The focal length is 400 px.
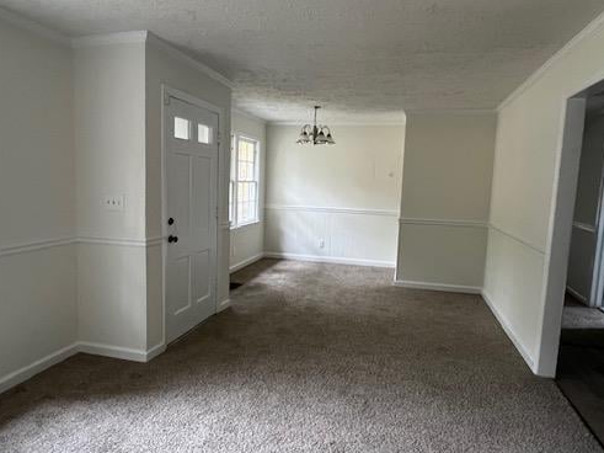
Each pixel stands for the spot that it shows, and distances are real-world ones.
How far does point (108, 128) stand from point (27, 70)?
580 millimetres

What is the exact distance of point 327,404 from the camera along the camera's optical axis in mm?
2564

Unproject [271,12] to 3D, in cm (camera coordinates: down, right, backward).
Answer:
(-128, -18, -242)

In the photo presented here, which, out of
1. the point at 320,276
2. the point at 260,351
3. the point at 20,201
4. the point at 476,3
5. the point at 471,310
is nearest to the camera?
the point at 476,3

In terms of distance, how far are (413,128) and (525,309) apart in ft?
9.12

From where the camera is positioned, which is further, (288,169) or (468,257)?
(288,169)

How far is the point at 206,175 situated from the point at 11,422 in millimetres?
2297

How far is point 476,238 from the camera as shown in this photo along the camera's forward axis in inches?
205

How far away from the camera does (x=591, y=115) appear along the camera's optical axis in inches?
202

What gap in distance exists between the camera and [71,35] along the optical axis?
114 inches

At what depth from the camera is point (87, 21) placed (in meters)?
2.64

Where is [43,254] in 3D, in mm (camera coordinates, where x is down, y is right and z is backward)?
(197, -1832, -2873)

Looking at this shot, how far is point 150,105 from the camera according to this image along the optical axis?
293cm

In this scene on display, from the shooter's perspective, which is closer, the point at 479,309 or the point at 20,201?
the point at 20,201

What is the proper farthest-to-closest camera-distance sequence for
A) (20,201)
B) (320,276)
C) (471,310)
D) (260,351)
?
(320,276) → (471,310) → (260,351) → (20,201)

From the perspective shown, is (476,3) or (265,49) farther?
(265,49)

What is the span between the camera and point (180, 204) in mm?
3412

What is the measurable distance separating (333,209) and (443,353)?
12.5ft

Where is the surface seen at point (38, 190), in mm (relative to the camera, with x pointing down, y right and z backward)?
(-251, -1822, -2804)

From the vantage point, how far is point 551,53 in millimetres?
2931

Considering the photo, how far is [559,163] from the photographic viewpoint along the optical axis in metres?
2.84

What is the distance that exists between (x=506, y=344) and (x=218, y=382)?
257cm

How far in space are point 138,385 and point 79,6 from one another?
7.94 ft
